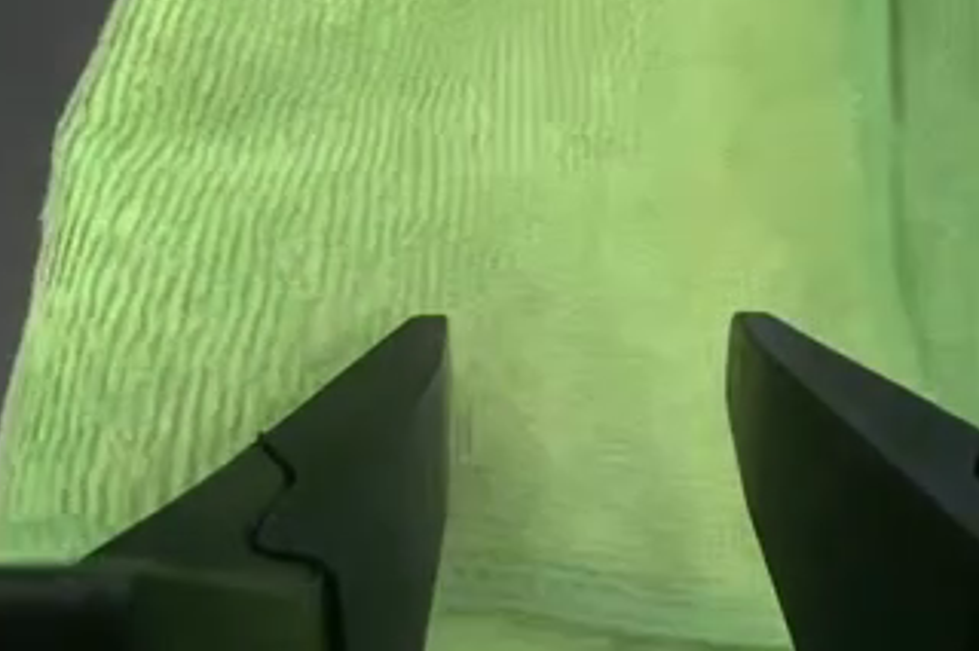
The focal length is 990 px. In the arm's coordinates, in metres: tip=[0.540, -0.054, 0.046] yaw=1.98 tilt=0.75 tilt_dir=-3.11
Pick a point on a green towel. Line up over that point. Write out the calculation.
Green towel: pixel (579, 65)
Spot straight below the gripper: (483, 408)
Error right in the image ≈ 0.012 m
Error up in the image ≈ 0.054 m
Image right, in the arm's axes = (cos(yaw), sin(yaw)) = (cos(1.98), sin(1.98)) = (-0.398, 0.917)
Image up, in the arm's axes = (-sin(yaw), cos(yaw)) = (-0.917, -0.398)
Move = error right × image right + error up × image up = 0.012 × (-0.398, 0.917) + 0.054 × (-0.917, -0.398) = (-0.054, -0.010) m
New position = tip + move = (0.540, -0.054) + (-0.054, -0.010) = (0.486, -0.064) m
Distance to move = √((-0.054)² + (-0.010)²) = 0.055 m
Lined up to begin with (within 0.02 m)? 0.055 ≥ 0.02, so no
